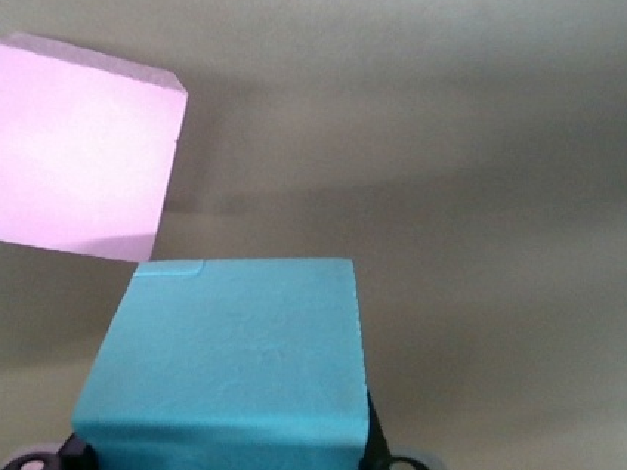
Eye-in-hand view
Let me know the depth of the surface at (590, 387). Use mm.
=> 386 mm.
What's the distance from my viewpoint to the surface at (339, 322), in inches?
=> 5.6 in.
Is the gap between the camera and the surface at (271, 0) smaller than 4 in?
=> Nope.
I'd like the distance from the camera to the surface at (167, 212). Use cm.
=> 25.3 cm.
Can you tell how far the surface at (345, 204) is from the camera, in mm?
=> 281 mm.
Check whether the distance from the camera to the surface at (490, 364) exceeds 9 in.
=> Yep.
